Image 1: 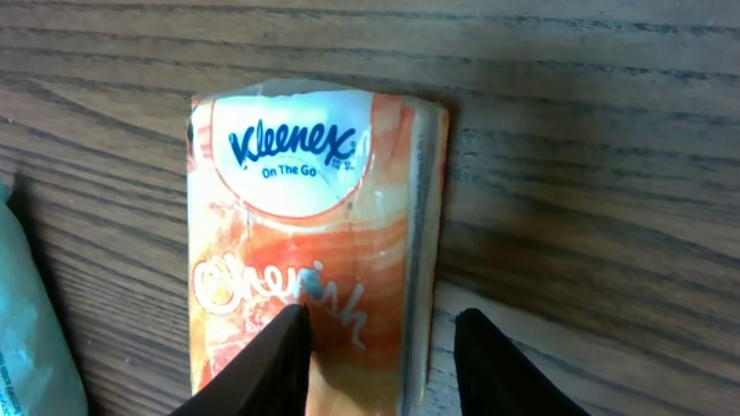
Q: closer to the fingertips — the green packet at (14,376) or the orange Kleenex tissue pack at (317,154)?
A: the orange Kleenex tissue pack
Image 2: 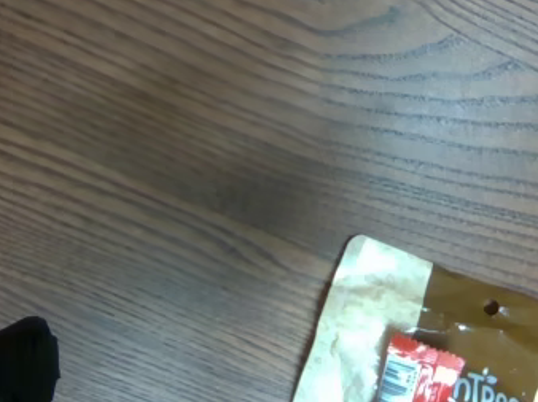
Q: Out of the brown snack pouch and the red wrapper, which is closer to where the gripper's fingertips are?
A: the red wrapper
